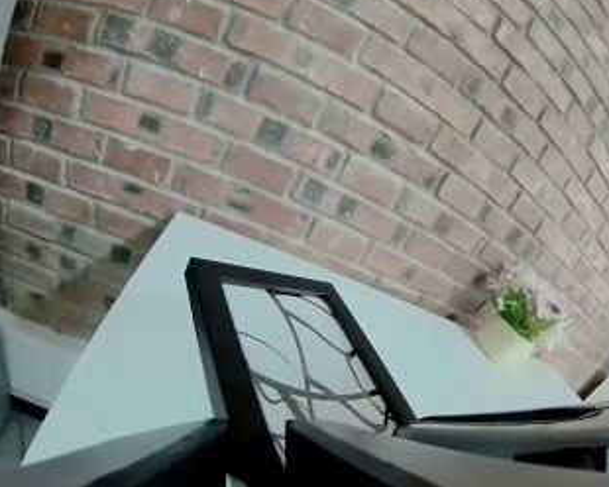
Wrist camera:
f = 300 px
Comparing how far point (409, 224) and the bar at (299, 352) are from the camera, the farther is point (409, 224).
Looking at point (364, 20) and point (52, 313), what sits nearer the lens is point (364, 20).
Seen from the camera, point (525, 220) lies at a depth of fifty-nine centimetres.
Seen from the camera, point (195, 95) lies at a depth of thirty-nine centimetres.
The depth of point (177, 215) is forty-three centimetres.
